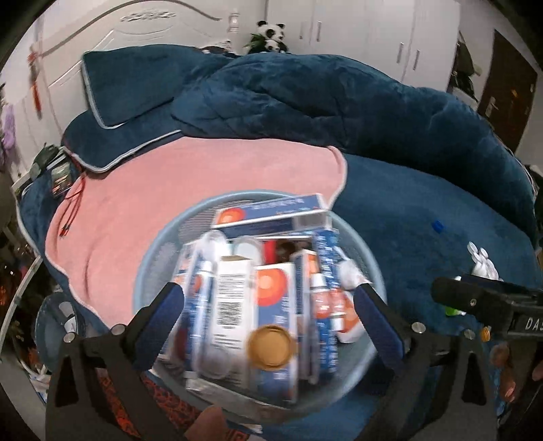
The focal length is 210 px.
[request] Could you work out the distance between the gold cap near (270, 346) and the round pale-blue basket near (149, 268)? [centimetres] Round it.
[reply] 14 centimetres.
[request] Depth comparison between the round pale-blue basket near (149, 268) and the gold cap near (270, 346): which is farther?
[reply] The round pale-blue basket.
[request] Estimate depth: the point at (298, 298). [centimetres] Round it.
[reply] 17 centimetres.
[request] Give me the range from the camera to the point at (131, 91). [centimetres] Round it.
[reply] 45 centimetres.
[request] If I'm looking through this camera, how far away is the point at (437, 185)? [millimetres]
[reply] 474 millimetres.
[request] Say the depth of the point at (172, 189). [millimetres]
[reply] 363 millimetres.
